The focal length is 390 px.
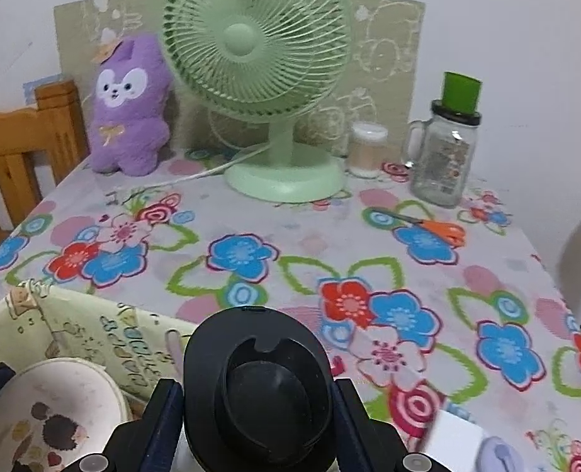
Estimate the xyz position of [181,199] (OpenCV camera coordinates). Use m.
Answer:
(-0.141, -0.049, 0.494)

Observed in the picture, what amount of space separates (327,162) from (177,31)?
0.282 metres

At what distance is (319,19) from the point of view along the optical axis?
33.9 centimetres

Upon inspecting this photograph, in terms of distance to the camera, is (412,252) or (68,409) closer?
(68,409)

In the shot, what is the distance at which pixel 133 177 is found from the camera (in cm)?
55.0

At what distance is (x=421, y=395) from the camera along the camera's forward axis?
0.273m

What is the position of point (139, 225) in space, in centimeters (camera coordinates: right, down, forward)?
(-18.1, -1.6, 44.3)

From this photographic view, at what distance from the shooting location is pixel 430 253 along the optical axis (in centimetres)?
43.1

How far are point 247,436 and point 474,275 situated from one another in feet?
1.256

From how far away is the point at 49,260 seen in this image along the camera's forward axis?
37.9 cm

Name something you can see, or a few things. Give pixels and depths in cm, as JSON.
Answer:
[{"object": "black round-based holder", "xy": [264, 408], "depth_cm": 10.6}, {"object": "white case", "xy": [454, 443], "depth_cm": 21.5}]

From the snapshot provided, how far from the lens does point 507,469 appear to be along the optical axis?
8.34 inches

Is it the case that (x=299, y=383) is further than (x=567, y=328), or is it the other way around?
(x=567, y=328)

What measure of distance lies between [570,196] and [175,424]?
0.842 meters

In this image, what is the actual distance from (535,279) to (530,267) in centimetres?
2.5

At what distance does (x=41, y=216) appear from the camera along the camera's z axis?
455 millimetres

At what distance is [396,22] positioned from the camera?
521 millimetres

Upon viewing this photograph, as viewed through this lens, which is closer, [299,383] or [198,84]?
[299,383]
